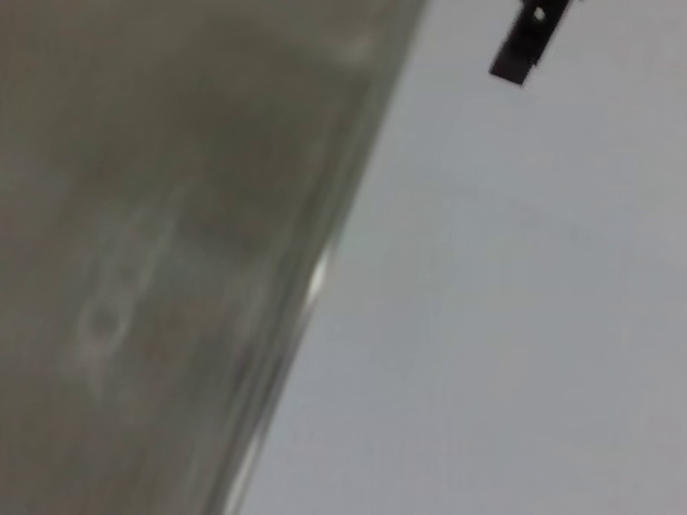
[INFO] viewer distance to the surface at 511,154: 48.6 centimetres.
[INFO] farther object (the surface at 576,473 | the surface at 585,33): The surface at 585,33.
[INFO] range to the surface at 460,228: 46.6 centimetres.
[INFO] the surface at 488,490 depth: 40.6 centimetres.
